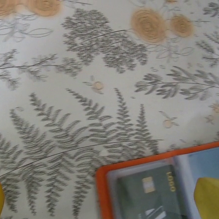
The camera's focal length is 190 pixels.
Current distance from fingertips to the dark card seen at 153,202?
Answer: 7.7 cm.
